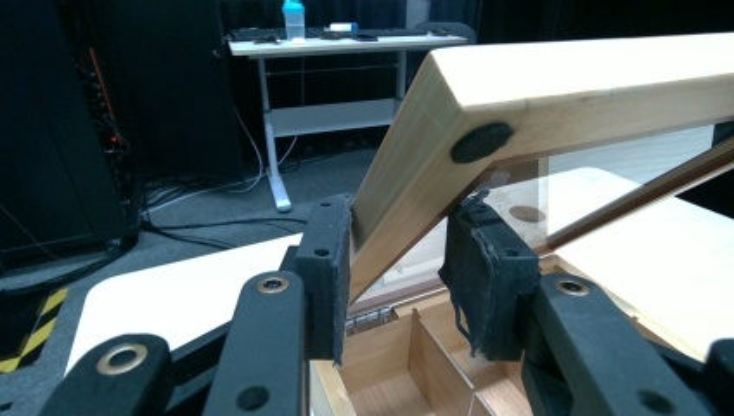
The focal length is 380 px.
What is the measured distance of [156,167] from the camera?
1.940 m

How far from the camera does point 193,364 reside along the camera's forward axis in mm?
65

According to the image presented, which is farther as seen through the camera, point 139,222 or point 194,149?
point 194,149

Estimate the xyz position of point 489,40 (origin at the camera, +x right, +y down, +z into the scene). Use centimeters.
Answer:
(59.2, -79.6, 178.4)

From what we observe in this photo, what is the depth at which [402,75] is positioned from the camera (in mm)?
2042

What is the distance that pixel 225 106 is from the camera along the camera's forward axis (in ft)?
5.566

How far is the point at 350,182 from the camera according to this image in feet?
6.803

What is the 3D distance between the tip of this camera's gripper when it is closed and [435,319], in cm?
18.7

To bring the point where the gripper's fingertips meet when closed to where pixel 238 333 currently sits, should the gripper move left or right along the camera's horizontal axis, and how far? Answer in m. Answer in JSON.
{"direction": "left", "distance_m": 0.031}

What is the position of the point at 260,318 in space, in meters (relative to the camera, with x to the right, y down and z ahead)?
(-0.017, 0.018, 0.062)

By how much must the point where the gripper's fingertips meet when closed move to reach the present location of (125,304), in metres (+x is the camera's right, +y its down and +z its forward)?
(-0.254, 0.092, 0.264)

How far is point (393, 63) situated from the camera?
2049 millimetres

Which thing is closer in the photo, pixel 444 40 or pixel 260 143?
pixel 444 40

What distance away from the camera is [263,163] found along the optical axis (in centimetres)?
207.9

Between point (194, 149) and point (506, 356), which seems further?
point (194, 149)

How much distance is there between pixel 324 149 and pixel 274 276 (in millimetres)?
2393

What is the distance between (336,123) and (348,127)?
7.3cm

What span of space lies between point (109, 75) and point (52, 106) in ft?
1.946

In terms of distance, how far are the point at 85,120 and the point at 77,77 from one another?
13.8 centimetres

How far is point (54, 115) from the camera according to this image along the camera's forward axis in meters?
1.203

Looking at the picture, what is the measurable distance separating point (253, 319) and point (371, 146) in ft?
8.368

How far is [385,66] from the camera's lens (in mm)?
2038

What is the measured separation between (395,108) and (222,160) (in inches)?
38.63

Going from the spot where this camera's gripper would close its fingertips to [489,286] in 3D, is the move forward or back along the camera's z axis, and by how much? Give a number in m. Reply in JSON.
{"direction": "back", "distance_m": 0.035}

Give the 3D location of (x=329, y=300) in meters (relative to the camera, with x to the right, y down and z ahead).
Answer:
(-0.007, 0.019, 0.077)

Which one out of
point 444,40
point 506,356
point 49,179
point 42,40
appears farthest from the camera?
point 444,40

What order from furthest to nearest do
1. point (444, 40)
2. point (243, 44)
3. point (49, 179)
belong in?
point (444, 40) → point (243, 44) → point (49, 179)
